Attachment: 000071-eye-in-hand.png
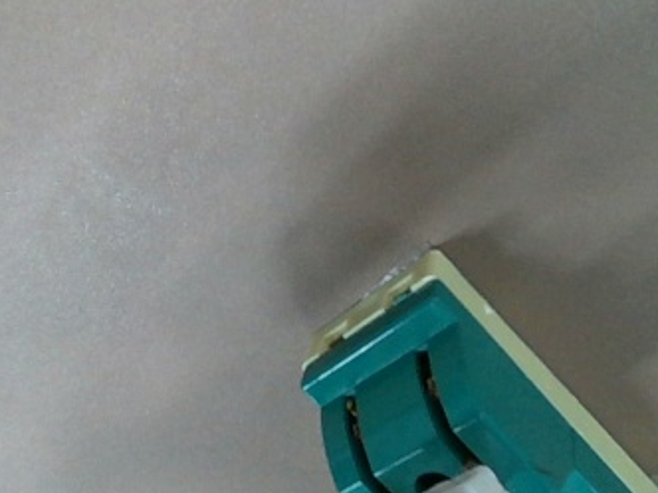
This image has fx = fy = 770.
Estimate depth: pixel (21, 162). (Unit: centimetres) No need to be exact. 20 centimetres
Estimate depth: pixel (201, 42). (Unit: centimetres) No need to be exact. 18 centimetres
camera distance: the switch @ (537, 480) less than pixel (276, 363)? yes
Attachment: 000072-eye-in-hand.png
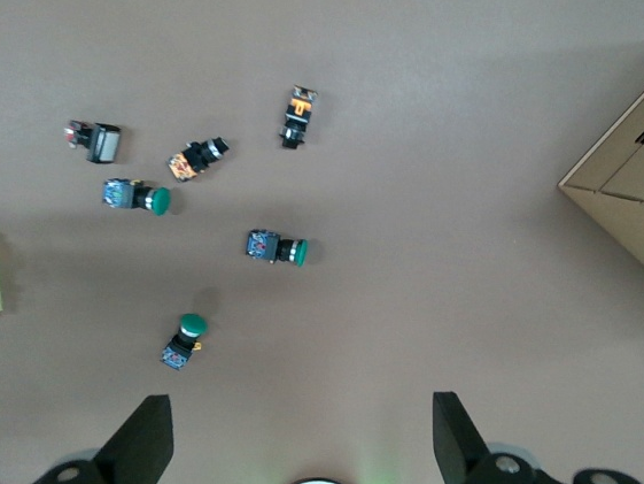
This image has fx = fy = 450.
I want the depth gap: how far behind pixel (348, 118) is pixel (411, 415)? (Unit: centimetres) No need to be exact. 10 centimetres
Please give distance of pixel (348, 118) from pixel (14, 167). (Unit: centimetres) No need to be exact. 46 centimetres
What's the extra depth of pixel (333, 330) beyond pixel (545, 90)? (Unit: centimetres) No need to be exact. 9 centimetres
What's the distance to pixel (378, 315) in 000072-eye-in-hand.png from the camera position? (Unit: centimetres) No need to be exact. 64 centimetres
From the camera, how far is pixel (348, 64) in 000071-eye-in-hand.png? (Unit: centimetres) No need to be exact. 18 centimetres
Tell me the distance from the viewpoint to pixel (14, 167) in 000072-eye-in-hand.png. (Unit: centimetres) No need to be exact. 61 centimetres
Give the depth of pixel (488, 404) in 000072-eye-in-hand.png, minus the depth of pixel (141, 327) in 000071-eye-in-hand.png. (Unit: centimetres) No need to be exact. 45 centimetres
